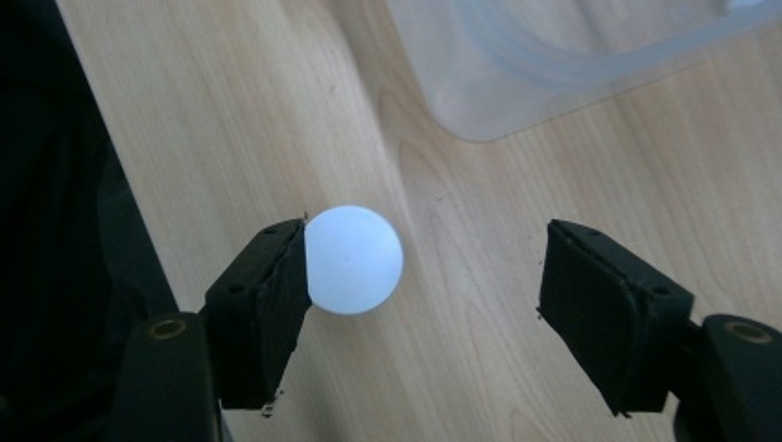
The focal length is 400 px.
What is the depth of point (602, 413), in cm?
20.3
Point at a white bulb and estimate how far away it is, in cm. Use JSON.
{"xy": [355, 258], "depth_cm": 14.7}
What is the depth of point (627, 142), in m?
0.210
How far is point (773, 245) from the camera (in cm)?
21.2
